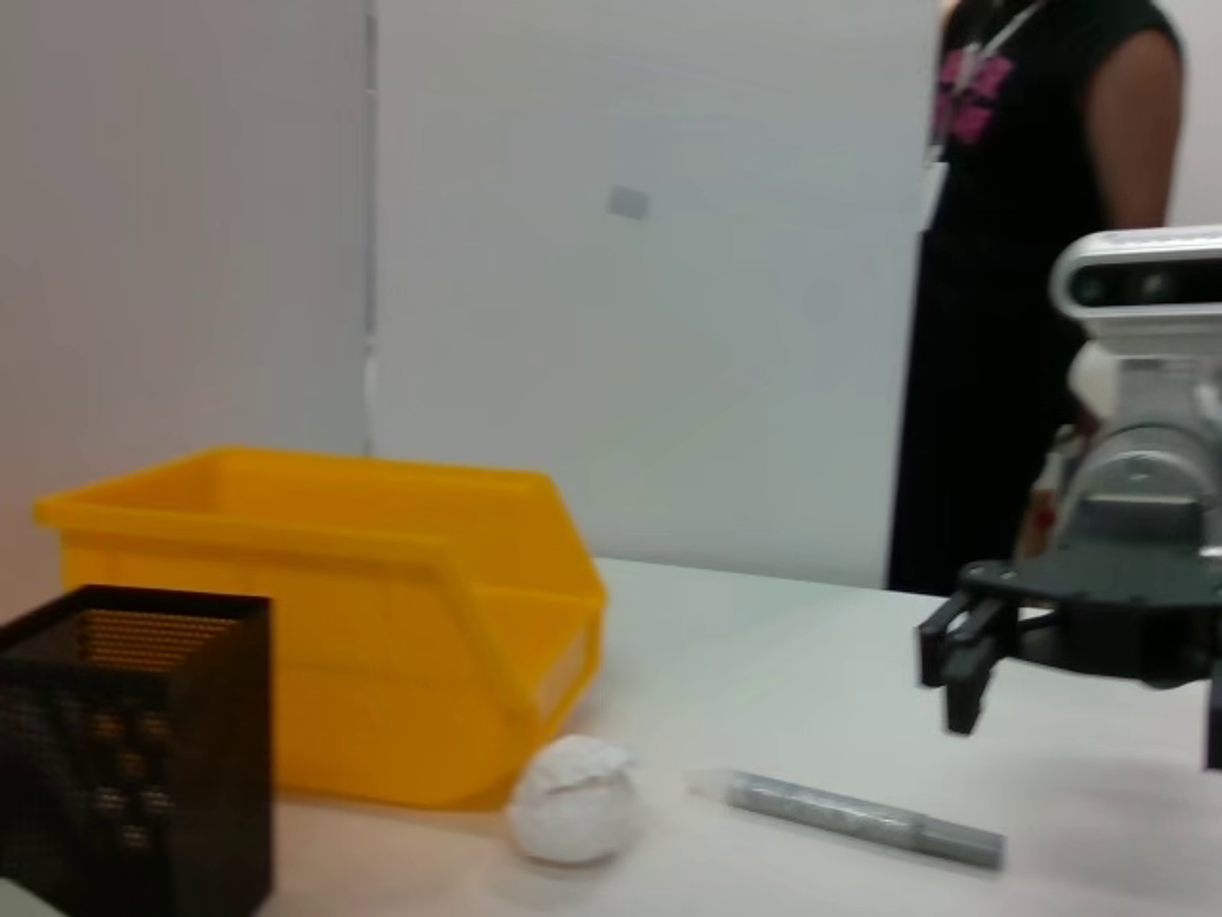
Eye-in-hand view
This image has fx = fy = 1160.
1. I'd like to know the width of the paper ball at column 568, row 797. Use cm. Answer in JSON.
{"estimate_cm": 5.0}
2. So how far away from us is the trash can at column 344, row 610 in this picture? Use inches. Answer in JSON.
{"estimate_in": 18.3}
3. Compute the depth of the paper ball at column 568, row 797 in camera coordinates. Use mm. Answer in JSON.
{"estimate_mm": 436}
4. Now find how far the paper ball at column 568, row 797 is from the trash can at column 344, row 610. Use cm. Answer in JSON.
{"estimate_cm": 11.5}
